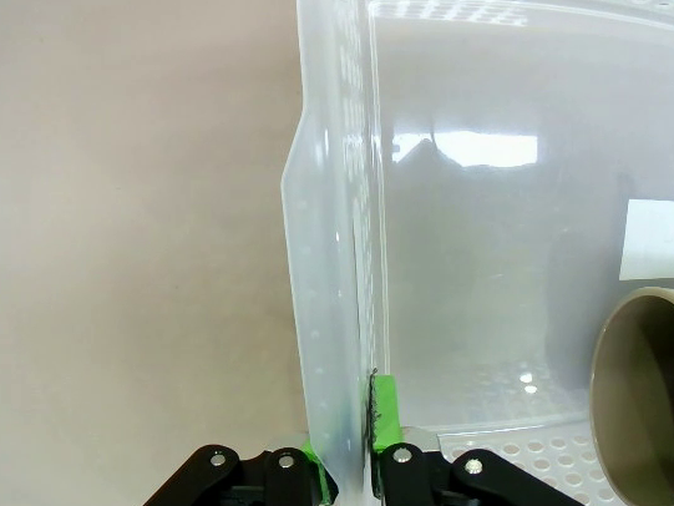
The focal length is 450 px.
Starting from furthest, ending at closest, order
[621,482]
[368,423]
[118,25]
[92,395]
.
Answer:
[92,395], [118,25], [621,482], [368,423]

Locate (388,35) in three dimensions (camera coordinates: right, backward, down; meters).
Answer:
(0.018, -0.150, -0.079)

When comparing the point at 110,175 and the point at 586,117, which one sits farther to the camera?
the point at 110,175

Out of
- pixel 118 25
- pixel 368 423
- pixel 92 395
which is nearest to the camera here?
pixel 368 423

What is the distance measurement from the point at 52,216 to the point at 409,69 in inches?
7.16

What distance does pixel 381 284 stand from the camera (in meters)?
0.176

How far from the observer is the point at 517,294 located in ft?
0.566

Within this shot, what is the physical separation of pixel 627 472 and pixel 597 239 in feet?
0.327

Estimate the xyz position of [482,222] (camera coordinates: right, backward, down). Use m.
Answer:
(0.055, -0.166, -0.012)

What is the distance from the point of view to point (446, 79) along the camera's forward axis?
152 millimetres

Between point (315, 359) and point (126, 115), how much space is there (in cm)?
14.7

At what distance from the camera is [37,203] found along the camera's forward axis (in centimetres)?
19.7

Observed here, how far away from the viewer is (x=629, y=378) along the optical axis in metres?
0.164

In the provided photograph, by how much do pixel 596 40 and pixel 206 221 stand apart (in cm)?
17.6

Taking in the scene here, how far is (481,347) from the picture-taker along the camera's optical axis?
18.0 centimetres

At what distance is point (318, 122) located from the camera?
0.292ft

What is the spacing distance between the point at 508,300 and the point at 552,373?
0.043m

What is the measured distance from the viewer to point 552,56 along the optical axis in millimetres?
144

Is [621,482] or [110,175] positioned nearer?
[621,482]

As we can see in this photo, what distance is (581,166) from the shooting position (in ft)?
0.507

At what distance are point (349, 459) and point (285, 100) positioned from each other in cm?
13.1

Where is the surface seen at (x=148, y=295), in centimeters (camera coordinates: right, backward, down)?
(-9.0, -20.3, 2.0)

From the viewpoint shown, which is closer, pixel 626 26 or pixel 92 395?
pixel 626 26
